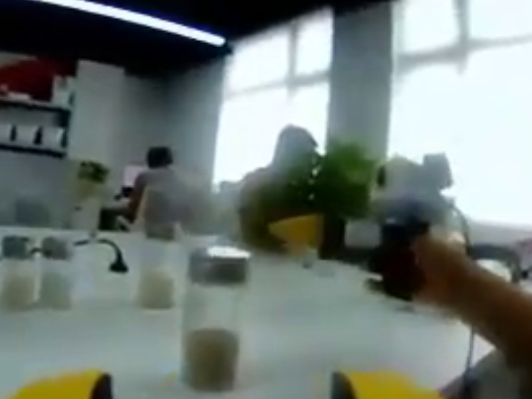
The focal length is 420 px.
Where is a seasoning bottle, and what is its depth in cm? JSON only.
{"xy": [216, 267], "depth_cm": 35.2}
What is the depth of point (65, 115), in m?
5.082
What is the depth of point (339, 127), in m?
3.311
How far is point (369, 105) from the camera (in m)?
3.063
